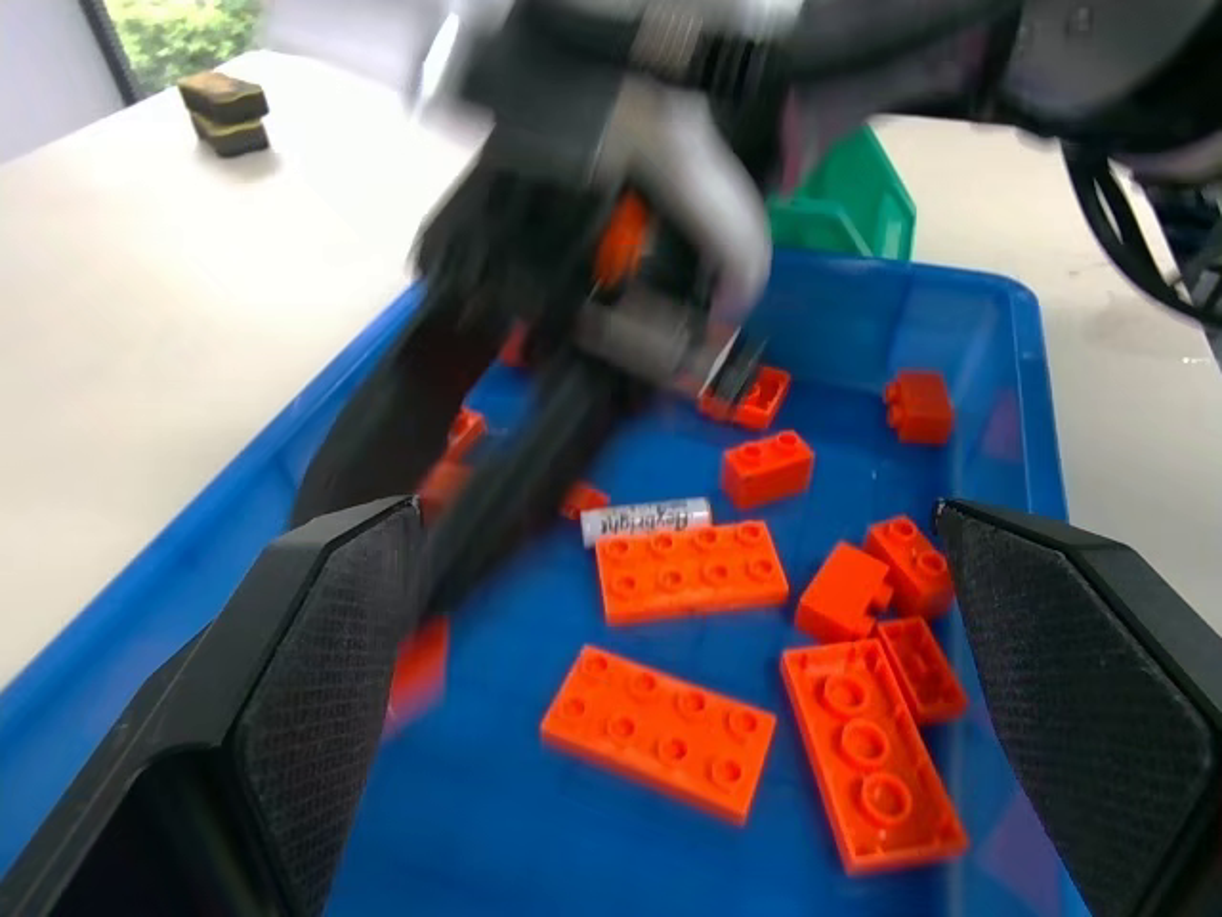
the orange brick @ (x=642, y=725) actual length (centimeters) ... 6
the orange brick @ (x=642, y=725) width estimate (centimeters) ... 3
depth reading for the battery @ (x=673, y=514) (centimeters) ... 25
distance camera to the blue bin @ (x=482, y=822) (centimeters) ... 19
